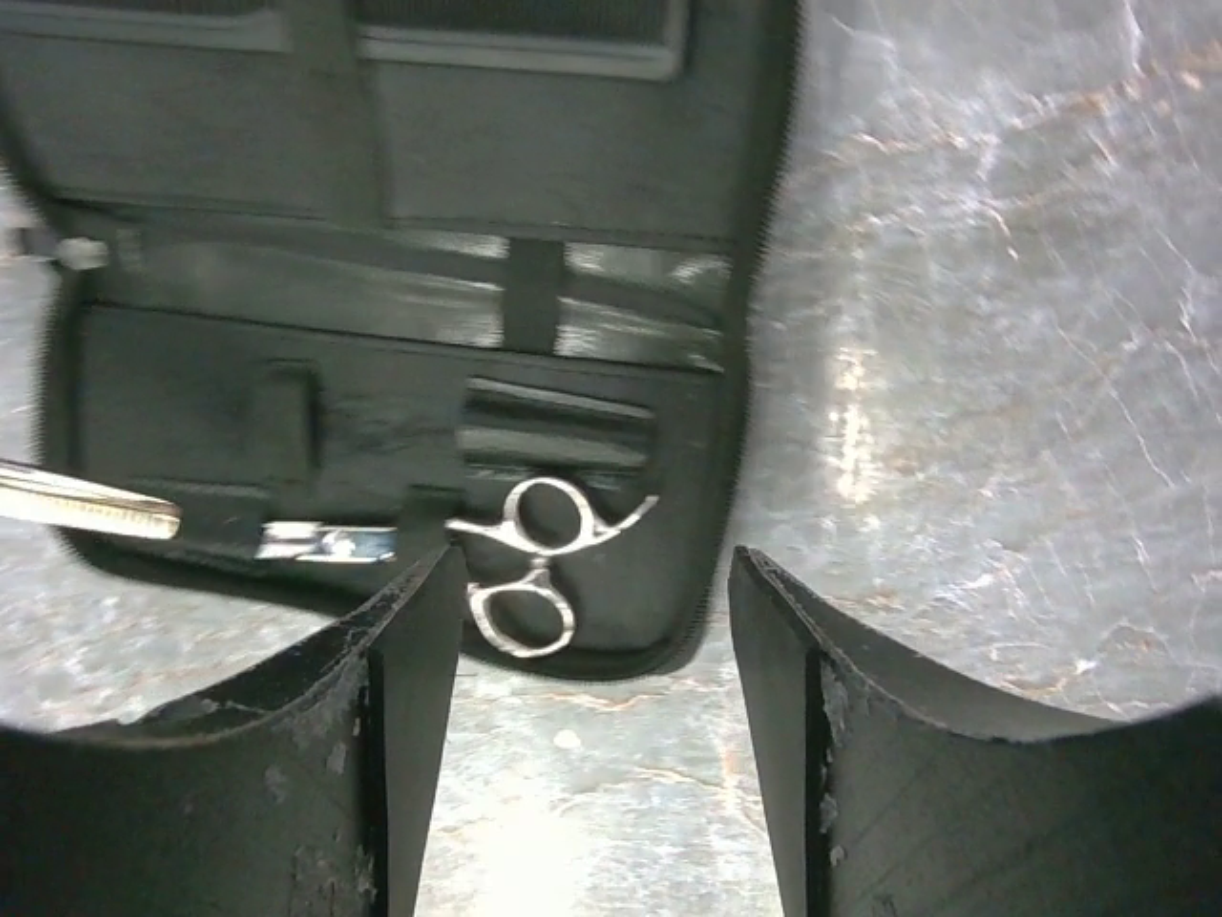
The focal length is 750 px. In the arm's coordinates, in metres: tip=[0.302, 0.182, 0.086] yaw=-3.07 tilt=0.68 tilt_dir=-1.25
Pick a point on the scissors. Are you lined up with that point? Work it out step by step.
Scissors: pixel (596, 530)
Spot straight below the gripper: (647, 482)
Gap right in the image: about -0.014 m
Gap up in the image: about -0.013 m
Image right, in the arm's axes = (cos(yaw), sin(yaw)) = (cos(-3.07), sin(-3.07)) = (-0.997, -0.072)
Image up, in the arm's axes = (-sin(yaw), cos(yaw)) = (0.072, -0.997)
Move = gap right * image right + gap up * image up = -0.014 * (-0.997, -0.072) + (-0.013) * (0.072, -0.997) = (0.013, 0.014) m
Goal = tip + move = (0.302, 0.182) + (0.013, 0.014) = (0.315, 0.196) m
Distance to move = sqrt(0.013^2 + 0.014^2) = 0.019 m
Lined up (within 0.02 m)? 0.019 < 0.02, so yes
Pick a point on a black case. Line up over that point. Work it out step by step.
Black case: pixel (405, 258)
Spot straight below the gripper: (647, 482)
Gap right in the image: about -0.069 m
Gap up in the image: about 0.064 m
Image right, in the arm's axes = (cos(yaw), sin(yaw)) = (cos(-3.07), sin(-3.07)) = (-0.997, -0.072)
Image up, in the arm's axes = (-sin(yaw), cos(yaw)) = (0.072, -0.997)
Move = gap right * image right + gap up * image up = -0.069 * (-0.997, -0.072) + 0.064 * (0.072, -0.997) = (0.073, -0.059) m
Goal = tip + move = (0.302, 0.182) + (0.073, -0.059) = (0.375, 0.123) m
Distance to move = sqrt(0.073^2 + (-0.059)^2) = 0.094 m
Lined up already (within 0.02 m)? 0.094 >= 0.02, so no
